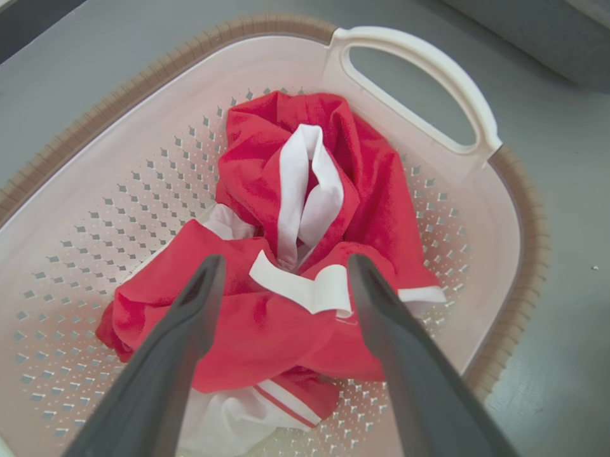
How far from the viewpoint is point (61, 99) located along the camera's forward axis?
33.3cm

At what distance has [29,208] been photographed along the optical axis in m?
0.170

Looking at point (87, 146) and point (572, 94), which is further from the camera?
point (572, 94)

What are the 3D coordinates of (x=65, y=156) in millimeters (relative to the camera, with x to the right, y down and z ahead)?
(-137, -41, 169)

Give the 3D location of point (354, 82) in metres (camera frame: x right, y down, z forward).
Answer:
(0.031, -0.090, 0.191)

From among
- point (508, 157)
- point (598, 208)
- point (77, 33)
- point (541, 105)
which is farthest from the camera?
point (77, 33)

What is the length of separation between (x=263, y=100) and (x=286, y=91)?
0.019 meters

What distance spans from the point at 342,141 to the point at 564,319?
0.234 metres

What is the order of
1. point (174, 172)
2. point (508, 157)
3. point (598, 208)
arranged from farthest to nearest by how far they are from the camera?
point (598, 208) > point (174, 172) > point (508, 157)

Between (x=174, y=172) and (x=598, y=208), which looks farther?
(x=598, y=208)

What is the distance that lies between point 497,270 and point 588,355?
17.7cm

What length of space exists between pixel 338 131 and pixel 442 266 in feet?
0.346

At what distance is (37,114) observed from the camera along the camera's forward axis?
326 millimetres

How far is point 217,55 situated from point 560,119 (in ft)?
1.105

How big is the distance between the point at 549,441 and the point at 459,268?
17.0cm

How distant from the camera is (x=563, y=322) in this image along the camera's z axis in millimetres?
255

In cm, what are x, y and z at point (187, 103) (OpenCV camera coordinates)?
(-8.1, -8.5, 20.8)

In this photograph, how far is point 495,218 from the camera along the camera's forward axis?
162 mm

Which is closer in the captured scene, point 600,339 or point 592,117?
point 600,339

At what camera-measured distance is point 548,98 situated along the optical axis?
1.054 ft

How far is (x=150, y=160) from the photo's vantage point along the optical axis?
0.718ft

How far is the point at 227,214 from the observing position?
0.712 feet

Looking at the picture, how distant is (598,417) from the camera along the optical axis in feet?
0.765
